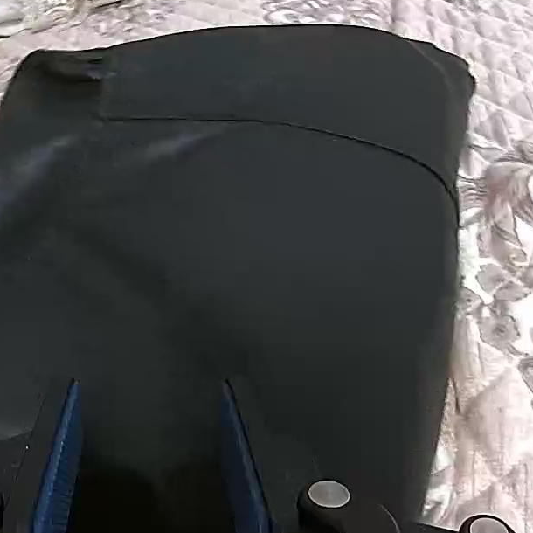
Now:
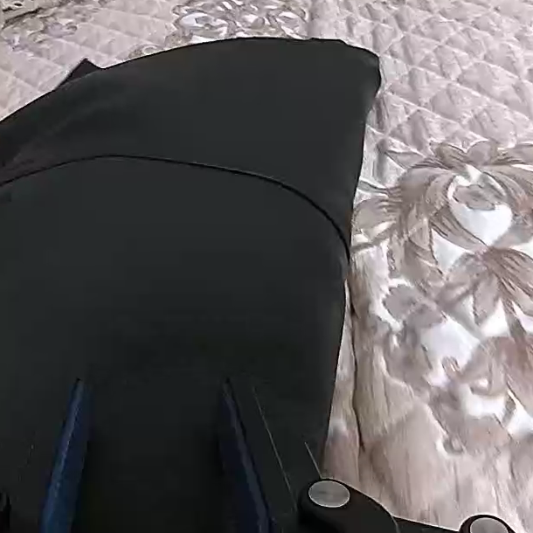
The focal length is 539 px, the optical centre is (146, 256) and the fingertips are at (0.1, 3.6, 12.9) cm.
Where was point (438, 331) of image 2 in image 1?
[524, 304]
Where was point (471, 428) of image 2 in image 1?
out of view
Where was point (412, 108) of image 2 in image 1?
[493, 108]
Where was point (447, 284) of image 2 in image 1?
[531, 264]
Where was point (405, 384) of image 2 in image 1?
[496, 350]
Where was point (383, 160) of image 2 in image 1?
[469, 153]
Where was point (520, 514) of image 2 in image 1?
out of view
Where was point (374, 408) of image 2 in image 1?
[469, 370]
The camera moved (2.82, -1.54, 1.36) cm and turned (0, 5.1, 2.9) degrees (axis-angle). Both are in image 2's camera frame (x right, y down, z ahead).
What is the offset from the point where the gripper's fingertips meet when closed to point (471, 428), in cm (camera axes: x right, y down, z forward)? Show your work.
In image 1: out of view, so can't triangulate
Depth by eye ≈ 14.4 cm
Right of the camera ≈ 10.5 cm
Down from the camera ≈ 5.5 cm
Offset = (right, down, depth) − fingertips = (10.5, 5.5, 14.4) − (0.1, 3.6, 12.9) = (10.4, 1.9, 1.5) cm
Between the fingers? no
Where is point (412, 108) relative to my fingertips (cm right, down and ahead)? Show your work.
In image 1: (493, 108)
Lens distortion: too large to triangulate
Depth by eye ≈ 25.8 cm
Right of the camera ≈ 14.4 cm
Down from the camera ≈ -8.0 cm
Offset = (right, down, depth) − fingertips = (14.4, -8.0, 25.8) − (0.1, 3.6, 12.9) = (14.3, -11.6, 12.9) cm
Between the fingers? no
